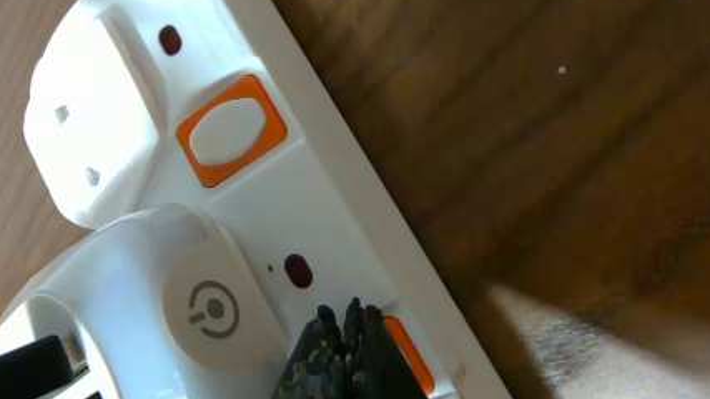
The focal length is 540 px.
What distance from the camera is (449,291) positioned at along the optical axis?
116 millimetres

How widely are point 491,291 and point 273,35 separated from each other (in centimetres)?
7.0

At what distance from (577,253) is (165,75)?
3.51 inches

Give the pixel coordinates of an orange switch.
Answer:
(413, 354)

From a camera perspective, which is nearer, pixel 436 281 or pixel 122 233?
pixel 122 233

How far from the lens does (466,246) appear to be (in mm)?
112

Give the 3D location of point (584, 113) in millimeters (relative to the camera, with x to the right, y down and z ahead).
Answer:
(40, -15, 96)

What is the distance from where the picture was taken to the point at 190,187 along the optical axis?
11.2 centimetres

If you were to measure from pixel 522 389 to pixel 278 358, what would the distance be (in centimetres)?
5.1

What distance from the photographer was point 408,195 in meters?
0.116

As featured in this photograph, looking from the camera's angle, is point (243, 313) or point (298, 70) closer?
point (243, 313)

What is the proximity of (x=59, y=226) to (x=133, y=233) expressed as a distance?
0.127 metres

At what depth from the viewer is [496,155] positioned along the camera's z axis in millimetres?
105

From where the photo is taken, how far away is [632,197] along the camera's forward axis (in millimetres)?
95

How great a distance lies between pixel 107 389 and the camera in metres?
0.084

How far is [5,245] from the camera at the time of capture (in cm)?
21.6

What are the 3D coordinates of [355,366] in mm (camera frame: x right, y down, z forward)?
(0, 24, 79)
